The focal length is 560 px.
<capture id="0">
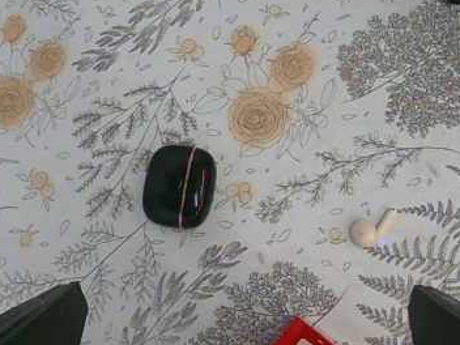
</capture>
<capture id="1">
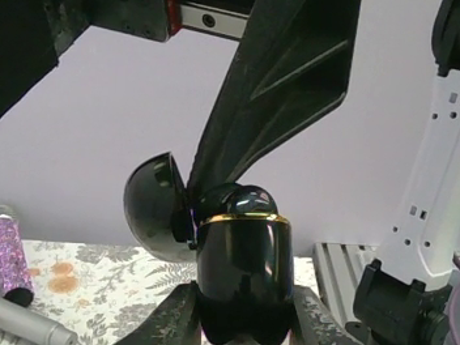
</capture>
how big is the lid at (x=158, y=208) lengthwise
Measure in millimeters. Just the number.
24
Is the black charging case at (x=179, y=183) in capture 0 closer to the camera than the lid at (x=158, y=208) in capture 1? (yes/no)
no
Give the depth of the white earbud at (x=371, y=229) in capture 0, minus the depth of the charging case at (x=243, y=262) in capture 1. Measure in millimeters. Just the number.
221
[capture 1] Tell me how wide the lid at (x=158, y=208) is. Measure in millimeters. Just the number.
14
